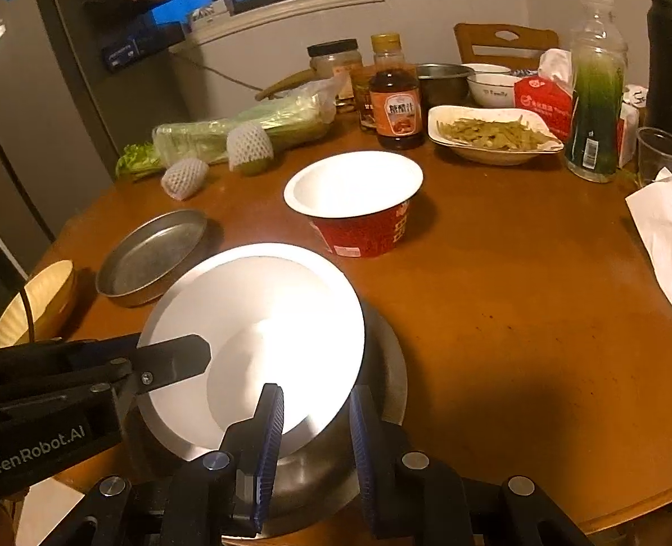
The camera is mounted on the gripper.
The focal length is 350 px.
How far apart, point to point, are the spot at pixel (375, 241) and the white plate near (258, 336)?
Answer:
About 12.1 cm.
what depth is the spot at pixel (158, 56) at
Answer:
About 110.6 cm.
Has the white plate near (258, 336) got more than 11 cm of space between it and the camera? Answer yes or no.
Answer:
Yes.
